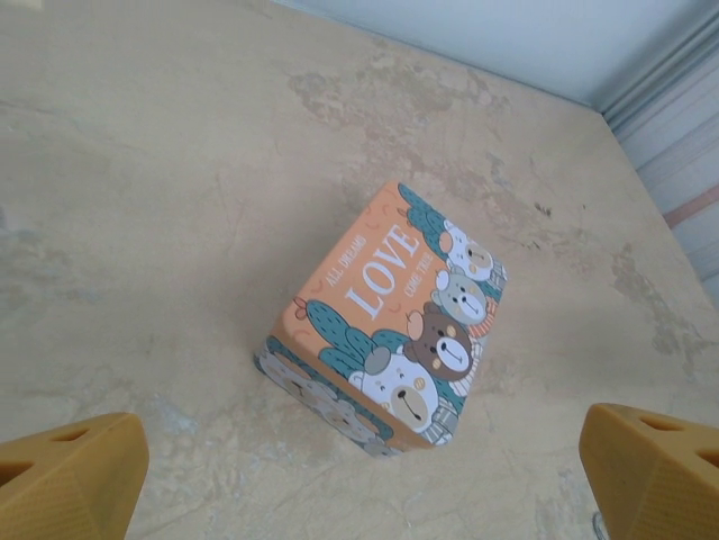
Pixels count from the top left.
closest to lens, point (428, 151) or point (307, 350): Point (307, 350).
point (594, 249) distance from viewpoint: 590 mm.
camera range to point (644, 455): 75 mm.
point (404, 514) z distance from camera: 305 mm.
deeper object, point (337, 93) vs point (603, 61): Point (603, 61).
real distance point (337, 93) to point (644, 455): 495 mm.
